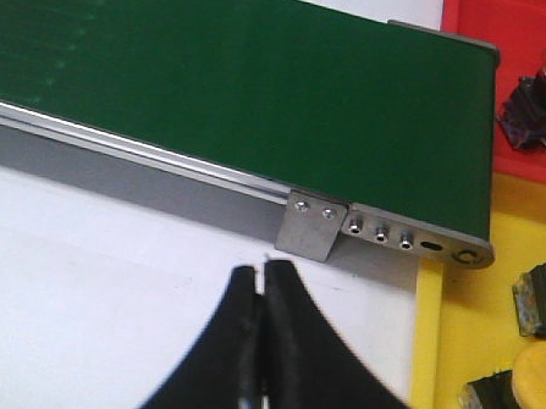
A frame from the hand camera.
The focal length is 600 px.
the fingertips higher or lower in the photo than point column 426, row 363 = higher
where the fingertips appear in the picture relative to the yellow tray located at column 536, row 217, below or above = below
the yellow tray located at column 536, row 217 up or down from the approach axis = down
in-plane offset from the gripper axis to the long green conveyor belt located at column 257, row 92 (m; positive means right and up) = [-0.002, -0.027]
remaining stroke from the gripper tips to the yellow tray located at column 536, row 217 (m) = 0.268
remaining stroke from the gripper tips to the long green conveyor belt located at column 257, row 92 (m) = 0.259
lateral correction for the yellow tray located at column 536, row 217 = right
